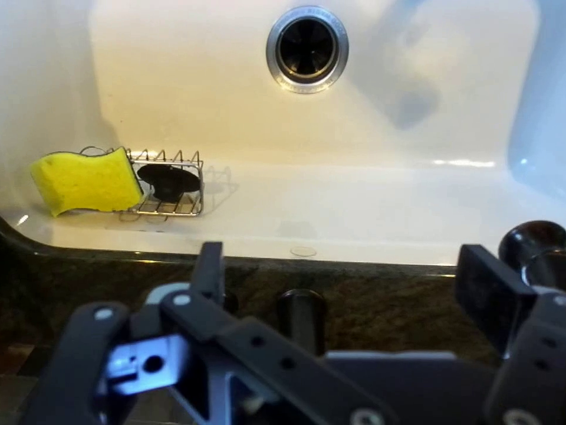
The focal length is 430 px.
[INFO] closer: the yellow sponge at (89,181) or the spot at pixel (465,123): The yellow sponge at (89,181).
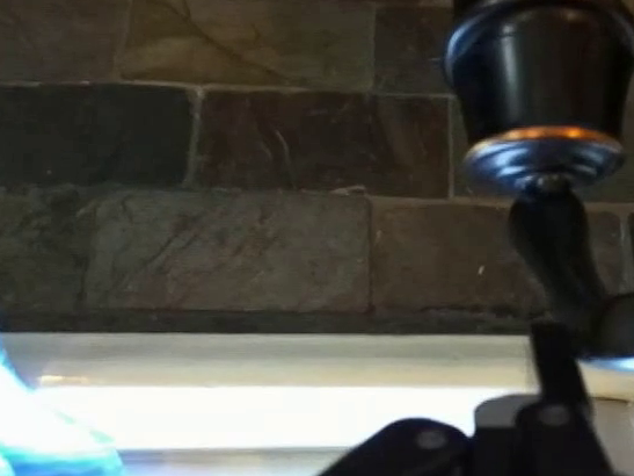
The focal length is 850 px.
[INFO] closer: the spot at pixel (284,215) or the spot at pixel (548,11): The spot at pixel (548,11).
